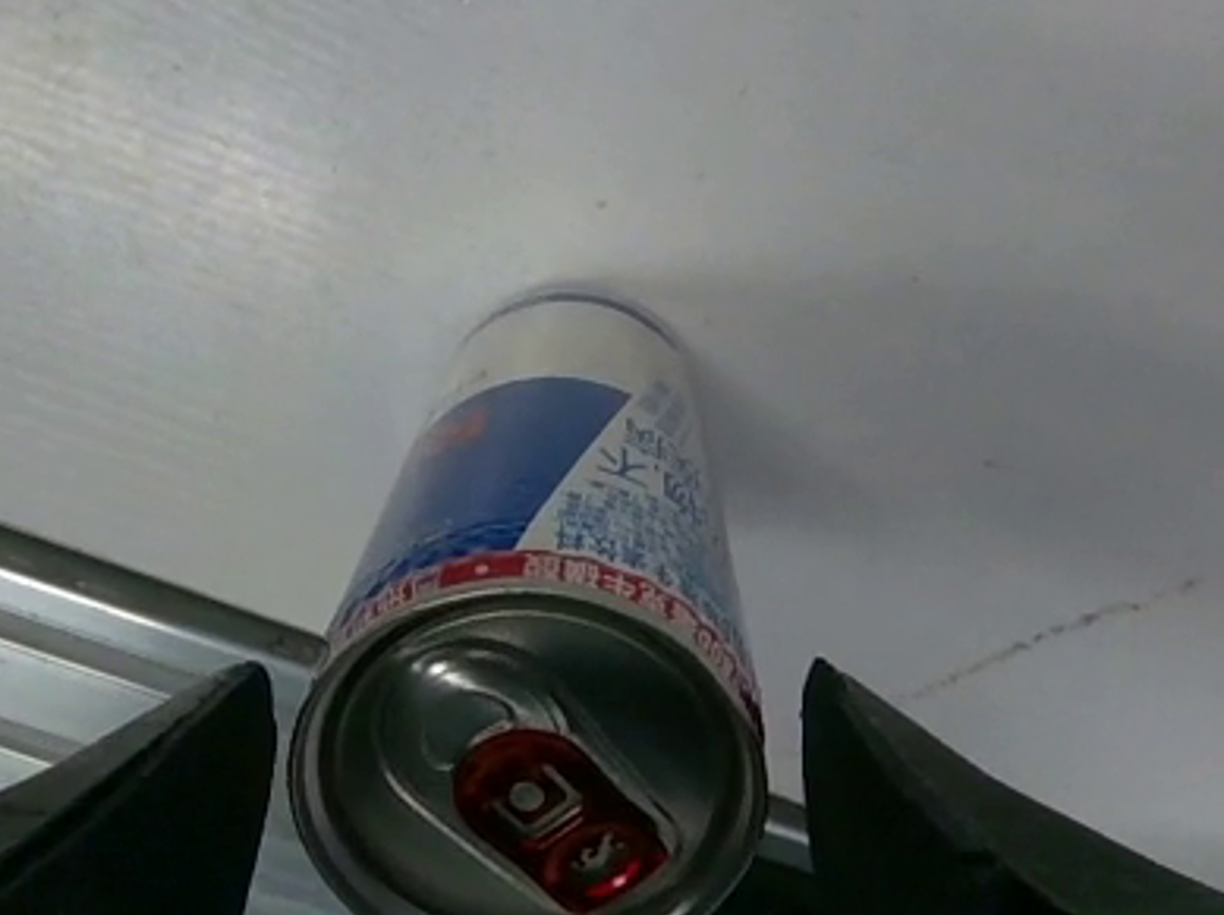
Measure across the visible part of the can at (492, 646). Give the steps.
Actual size ~ 4.7 cm
Endpoints: (318, 671), (738, 611)
Size in pixels = sqrt((738 - 318)**2 + (671 - 611)**2) = 424 px
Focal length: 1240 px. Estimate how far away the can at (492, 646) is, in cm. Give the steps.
Depth = focal length * actual size / size in pixels = 1240 * 4.7 / 424 = 13.7 cm
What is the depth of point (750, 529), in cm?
26.4
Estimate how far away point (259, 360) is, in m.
0.25
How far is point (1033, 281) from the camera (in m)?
0.24
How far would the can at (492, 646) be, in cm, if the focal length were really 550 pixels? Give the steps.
Depth = focal length * actual size / size in pixels = 550 * 4.7 / 424 = 6.1 cm
